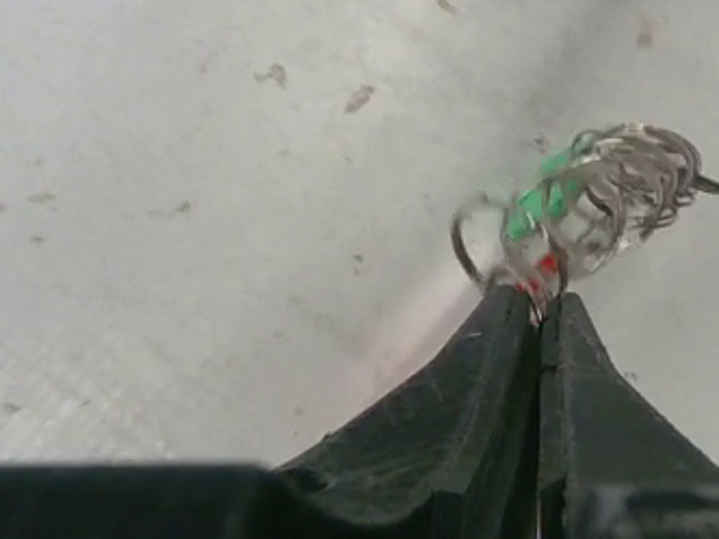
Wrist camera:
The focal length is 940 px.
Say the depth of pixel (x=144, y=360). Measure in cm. Approximately 24.5 cm
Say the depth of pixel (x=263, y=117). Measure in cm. Approximately 26.5 cm
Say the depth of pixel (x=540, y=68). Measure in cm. Approximately 28.1 cm
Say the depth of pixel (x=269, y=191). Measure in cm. Approximately 26.0 cm
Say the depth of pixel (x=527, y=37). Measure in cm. Approximately 28.3 cm
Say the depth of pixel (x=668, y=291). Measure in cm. Approximately 26.8 cm
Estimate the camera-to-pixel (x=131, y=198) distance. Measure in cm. Approximately 25.4 cm
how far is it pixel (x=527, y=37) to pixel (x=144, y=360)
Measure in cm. Approximately 14.3 cm
